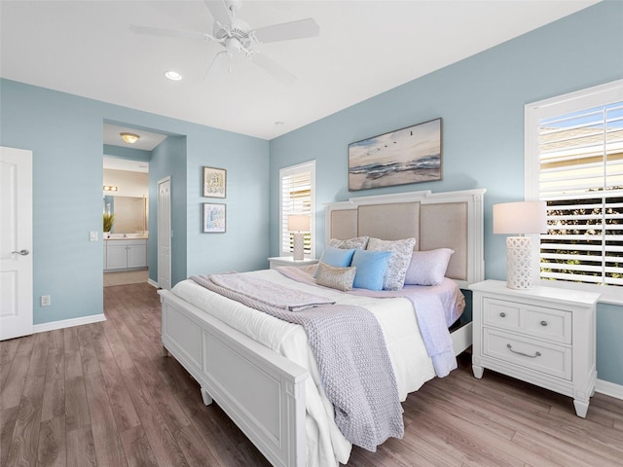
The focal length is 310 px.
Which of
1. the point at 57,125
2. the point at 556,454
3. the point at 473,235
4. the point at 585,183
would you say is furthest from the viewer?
the point at 57,125

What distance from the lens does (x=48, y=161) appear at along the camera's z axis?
11.8 feet

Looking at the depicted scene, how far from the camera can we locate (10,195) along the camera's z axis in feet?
10.7

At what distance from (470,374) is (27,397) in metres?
3.36

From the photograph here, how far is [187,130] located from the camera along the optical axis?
4.63m

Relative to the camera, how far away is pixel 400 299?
7.06 feet

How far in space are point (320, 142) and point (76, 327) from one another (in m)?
3.98

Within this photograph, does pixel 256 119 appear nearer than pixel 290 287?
No

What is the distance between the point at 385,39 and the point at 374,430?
9.29ft

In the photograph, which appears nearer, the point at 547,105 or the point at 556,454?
the point at 556,454

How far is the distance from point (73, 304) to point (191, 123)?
293cm

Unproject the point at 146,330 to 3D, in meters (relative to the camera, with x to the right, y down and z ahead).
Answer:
(-1.96, 1.15, 3.63)

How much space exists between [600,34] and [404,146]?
1659mm

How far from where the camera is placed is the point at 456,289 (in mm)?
2674

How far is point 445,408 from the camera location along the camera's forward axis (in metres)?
2.06

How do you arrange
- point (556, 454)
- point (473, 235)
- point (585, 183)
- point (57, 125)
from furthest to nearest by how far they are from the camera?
point (57, 125), point (473, 235), point (585, 183), point (556, 454)

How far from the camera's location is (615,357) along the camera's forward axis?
2.18m

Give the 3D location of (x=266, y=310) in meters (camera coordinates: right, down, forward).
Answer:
(-0.28, 0.47, 1.86)

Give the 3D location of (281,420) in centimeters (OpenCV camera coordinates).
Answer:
(-13, 85, 138)

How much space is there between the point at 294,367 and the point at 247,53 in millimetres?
2229

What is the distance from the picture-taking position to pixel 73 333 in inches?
139

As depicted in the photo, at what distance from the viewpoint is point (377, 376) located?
167 centimetres

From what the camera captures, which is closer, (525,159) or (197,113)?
(525,159)
